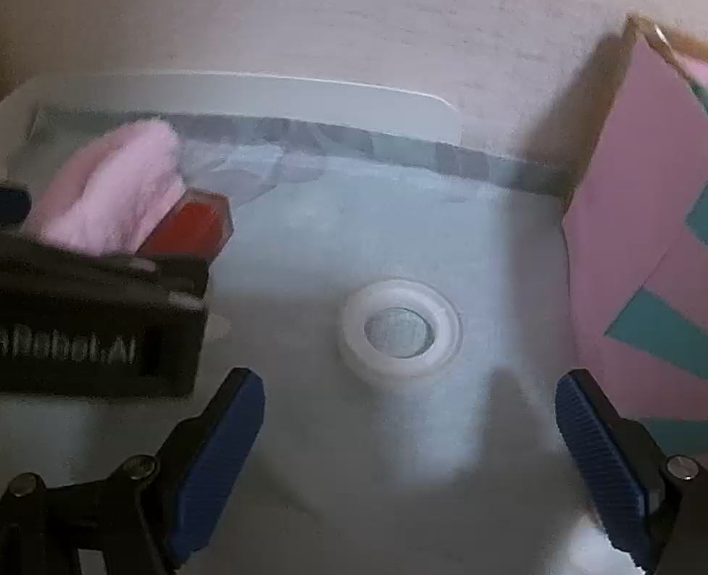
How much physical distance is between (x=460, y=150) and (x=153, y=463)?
0.179 meters

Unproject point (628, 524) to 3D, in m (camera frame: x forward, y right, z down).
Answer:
(0.065, 0.051, 0.048)

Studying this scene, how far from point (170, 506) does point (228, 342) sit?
7.9 centimetres

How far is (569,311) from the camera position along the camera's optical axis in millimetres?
171

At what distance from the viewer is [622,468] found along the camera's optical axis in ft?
0.233

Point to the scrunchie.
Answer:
(122, 190)

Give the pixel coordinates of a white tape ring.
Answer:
(398, 332)

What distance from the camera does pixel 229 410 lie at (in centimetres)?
9.7

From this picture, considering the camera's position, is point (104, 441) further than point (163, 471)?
Yes

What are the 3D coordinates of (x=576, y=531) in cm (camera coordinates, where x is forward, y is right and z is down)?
(12.0, 7.1, 8.4)

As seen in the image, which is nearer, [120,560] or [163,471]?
[120,560]

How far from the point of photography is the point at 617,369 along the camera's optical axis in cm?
13.2

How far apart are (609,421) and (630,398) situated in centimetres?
5.2

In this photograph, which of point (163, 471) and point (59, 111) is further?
point (59, 111)

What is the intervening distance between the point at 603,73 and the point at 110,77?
0.808ft

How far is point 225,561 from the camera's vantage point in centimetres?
10.4

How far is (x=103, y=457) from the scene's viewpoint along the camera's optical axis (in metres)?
0.116

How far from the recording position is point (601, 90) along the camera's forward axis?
6.37 inches

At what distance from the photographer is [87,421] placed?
12.1cm
